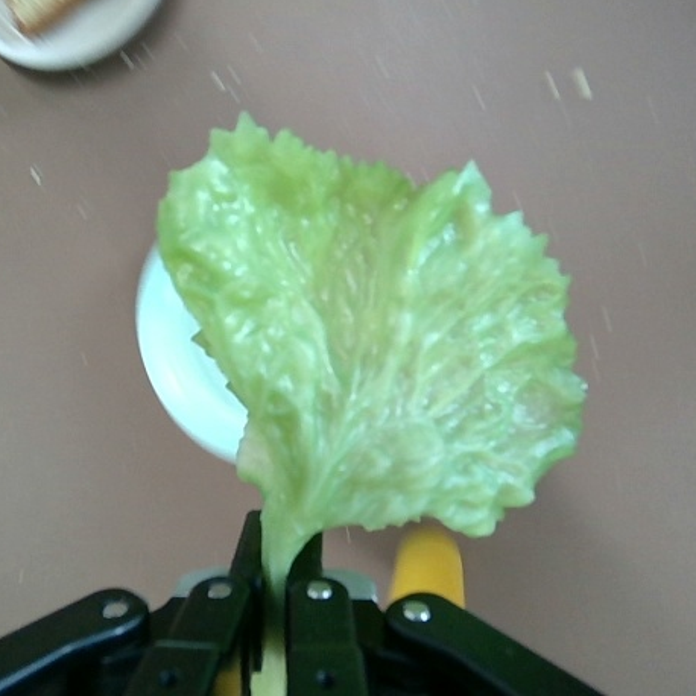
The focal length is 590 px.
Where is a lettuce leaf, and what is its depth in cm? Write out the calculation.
Location: (377, 315)
Opposite edges: (326, 152), (451, 527)
Span in the image = sqrt((451 - 326)^2 + (527 - 152)^2) = 395 px
Physical span: about 9.4 cm
Distance from the camera = focal length * physical span / span in the image = 590 * 9.4 / 395 = 14.0 cm
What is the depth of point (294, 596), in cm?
11.6
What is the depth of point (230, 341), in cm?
12.6
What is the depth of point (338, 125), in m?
0.413
